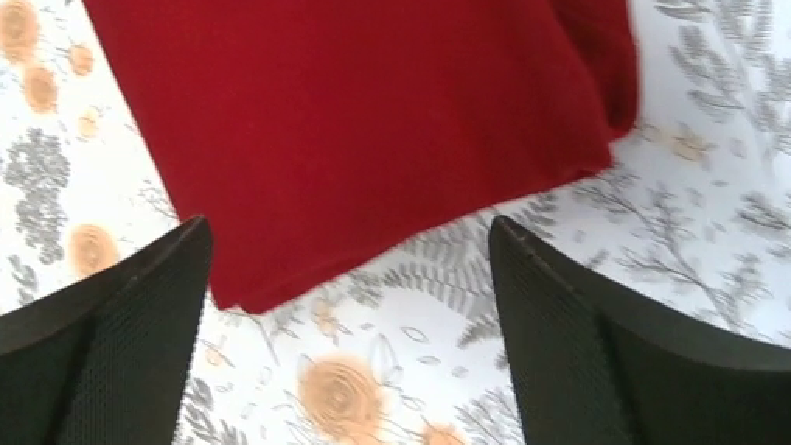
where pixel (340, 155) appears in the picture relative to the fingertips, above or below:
above
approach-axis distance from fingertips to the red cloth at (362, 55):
4.9 inches
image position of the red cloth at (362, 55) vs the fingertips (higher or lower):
higher
